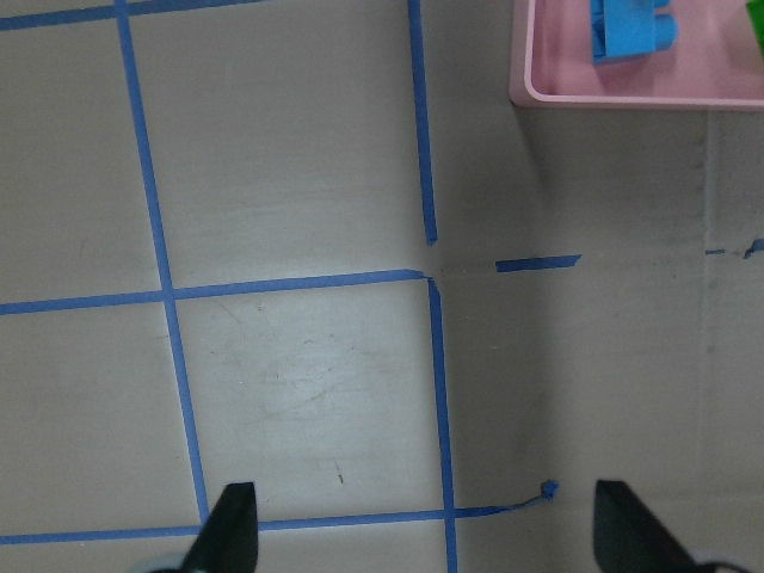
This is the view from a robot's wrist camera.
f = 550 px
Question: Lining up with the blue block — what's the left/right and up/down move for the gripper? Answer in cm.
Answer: right: 17.1; up: 22.8

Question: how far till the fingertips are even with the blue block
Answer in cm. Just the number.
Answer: 28.2

